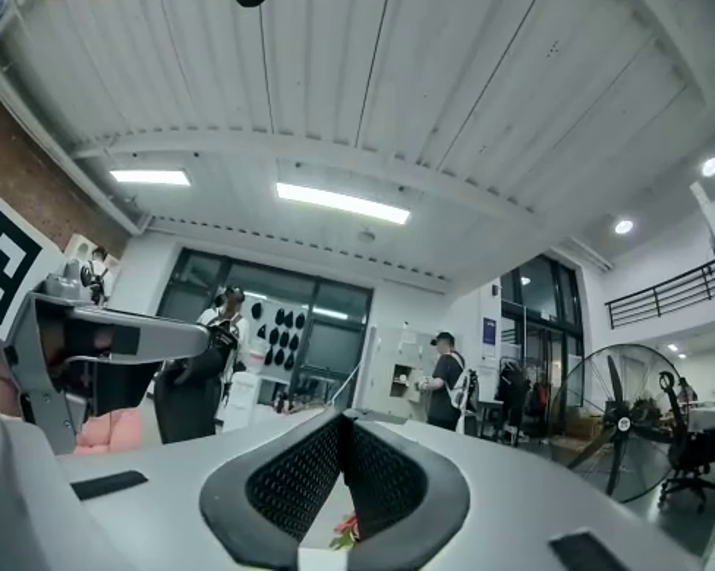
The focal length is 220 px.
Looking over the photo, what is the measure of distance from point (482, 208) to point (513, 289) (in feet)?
11.709

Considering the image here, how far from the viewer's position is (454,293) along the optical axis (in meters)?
3.468

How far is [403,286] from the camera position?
3.554 meters

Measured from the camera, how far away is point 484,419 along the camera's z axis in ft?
9.545

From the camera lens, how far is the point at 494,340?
3.485m

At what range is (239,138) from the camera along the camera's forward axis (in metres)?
1.580

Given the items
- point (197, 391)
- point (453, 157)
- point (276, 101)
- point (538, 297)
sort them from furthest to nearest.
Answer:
point (538, 297), point (453, 157), point (276, 101), point (197, 391)

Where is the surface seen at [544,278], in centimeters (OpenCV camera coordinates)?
(475.4, -23.7, 475.6)

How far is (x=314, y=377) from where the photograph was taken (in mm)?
3069

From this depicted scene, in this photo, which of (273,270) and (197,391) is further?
(273,270)

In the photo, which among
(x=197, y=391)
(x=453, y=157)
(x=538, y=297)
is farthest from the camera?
(x=538, y=297)

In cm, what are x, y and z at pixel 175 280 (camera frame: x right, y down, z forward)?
(-311.4, -13.5, 310.5)

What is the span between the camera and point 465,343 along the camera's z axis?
3.354 m

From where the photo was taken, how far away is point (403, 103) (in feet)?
4.294

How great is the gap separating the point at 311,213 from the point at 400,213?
125.6 cm

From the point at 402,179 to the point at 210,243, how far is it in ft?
10.085

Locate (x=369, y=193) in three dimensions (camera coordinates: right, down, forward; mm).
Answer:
(135, -949, 2219)

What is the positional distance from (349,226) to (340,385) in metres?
2.274

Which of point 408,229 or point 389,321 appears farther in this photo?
point 389,321

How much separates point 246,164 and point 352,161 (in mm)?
1153

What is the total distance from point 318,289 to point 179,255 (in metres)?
2.612

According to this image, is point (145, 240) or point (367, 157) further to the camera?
point (145, 240)

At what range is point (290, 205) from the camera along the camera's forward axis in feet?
8.386
